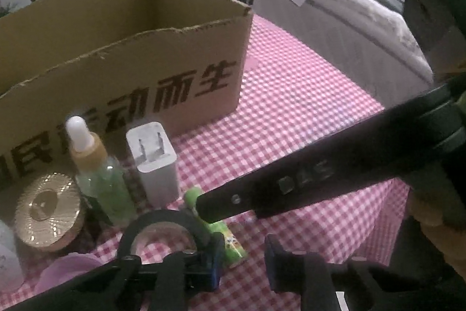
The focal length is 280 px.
Question: If I put my fingers on the left side of the gold round lid, from the camera's view, are they between the gold round lid and the white charger? Format: JSON
Answer: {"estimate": "no"}

Question: Scanning the image like a line of Arabic text, which would you come to first, the gold round lid or the white charger? Format: JSON
Answer: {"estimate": "the white charger"}

Question: If this photo were flipped upside down, would the gold round lid appear above the white charger? Format: JSON
Answer: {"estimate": "yes"}

